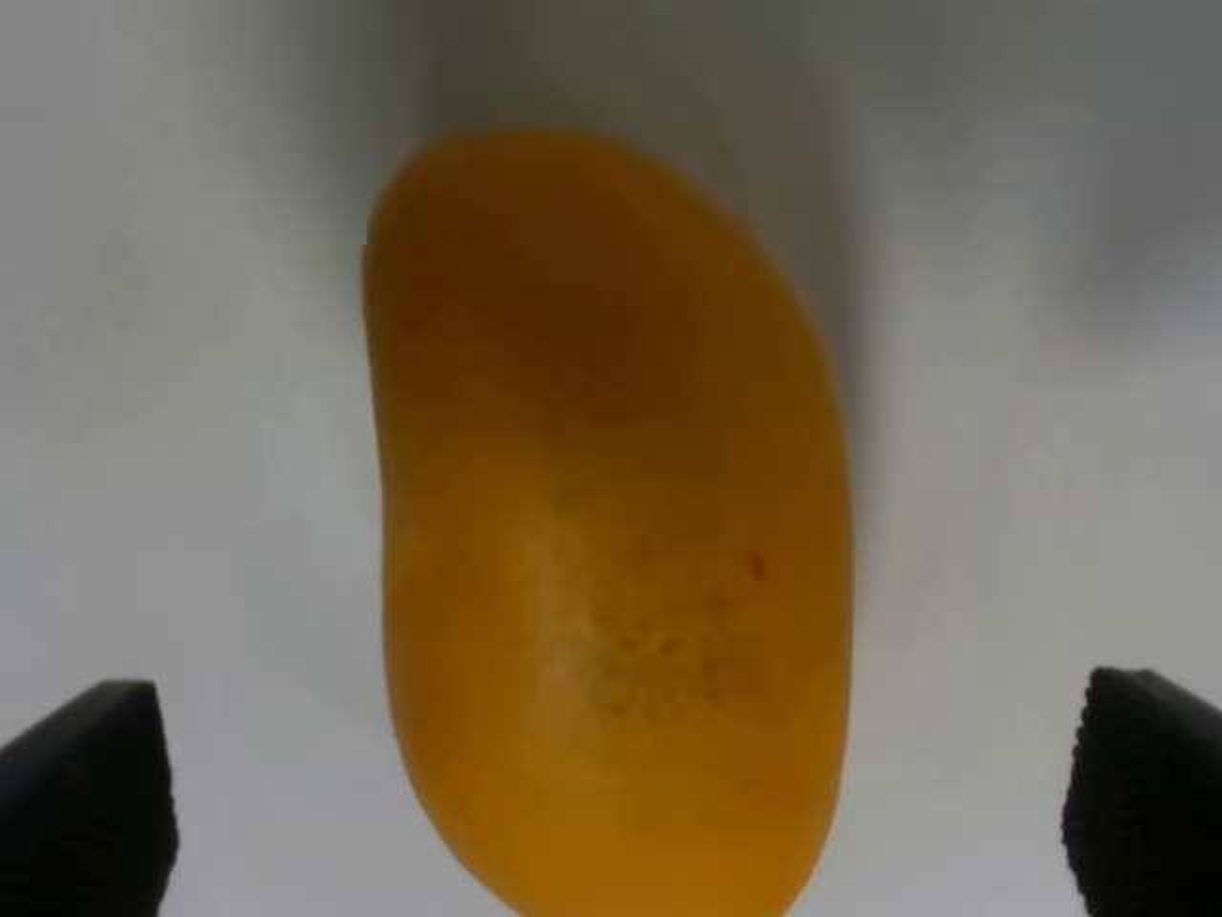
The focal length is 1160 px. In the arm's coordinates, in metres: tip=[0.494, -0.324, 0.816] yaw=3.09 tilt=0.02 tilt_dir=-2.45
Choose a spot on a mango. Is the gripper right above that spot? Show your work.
Mango: at (611, 518)
Where the gripper would land: (635, 719)
Gap right in the image ≈ -0.003 m
Gap up in the image ≈ 0.023 m
Image right, in the arm's axes = (cos(yaw), sin(yaw)) = (cos(3.09), sin(3.09)) = (-0.999, 0.052)
Image up, in the arm's axes = (-sin(yaw), cos(yaw)) = (-0.052, -0.999)
Move = gap right × image right + gap up × image up = -0.003 × (-0.999, 0.052) + 0.023 × (-0.052, -0.999) = (0.002, -0.023) m
New position = tip + move = (0.494, -0.324) + (0.002, -0.023) = (0.496, -0.347) m
Distance to move = √(0.002² + (-0.023)²) = 0.023 m
Lined up (within 0.02 m)? 0.023 ≥ 0.02, so no
